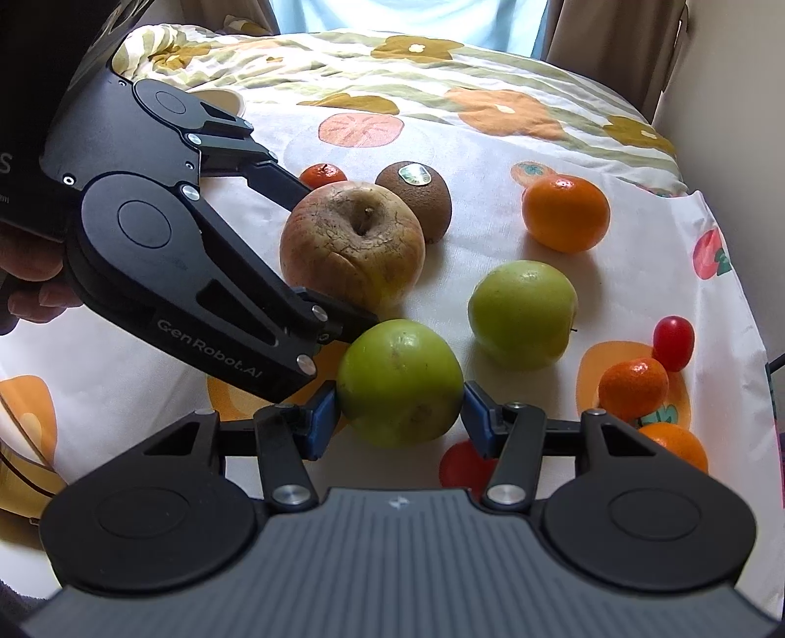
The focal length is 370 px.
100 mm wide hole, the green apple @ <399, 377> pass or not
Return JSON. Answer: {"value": true}
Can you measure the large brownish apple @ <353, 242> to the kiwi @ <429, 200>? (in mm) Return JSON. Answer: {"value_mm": 77}
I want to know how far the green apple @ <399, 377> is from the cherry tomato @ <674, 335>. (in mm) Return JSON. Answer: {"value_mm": 179}
